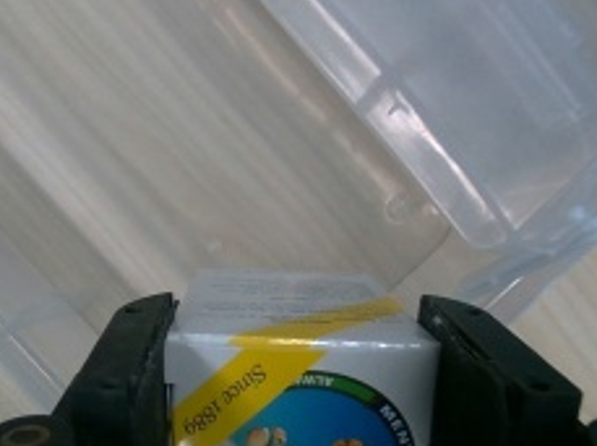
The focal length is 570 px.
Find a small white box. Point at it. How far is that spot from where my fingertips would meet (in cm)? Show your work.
Where the fingertips would meet: pixel (291, 337), depth ≈ 11.2 cm
Small white box: pixel (303, 356), depth ≈ 8.2 cm
Ahead = object depth - fingertip depth = 8.2 - 11.2 = -3.0 cm
Right of the fingertips ≈ -0.1 cm
Down from the fingertips ≈ 0.1 cm
Total distance = √(ahead² + right² + down²) = √((-3.0)² + (-0.1)² + 0.1²) = 3.0 cm
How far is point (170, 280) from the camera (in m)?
0.26
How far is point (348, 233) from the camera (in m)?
0.27
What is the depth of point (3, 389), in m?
0.26
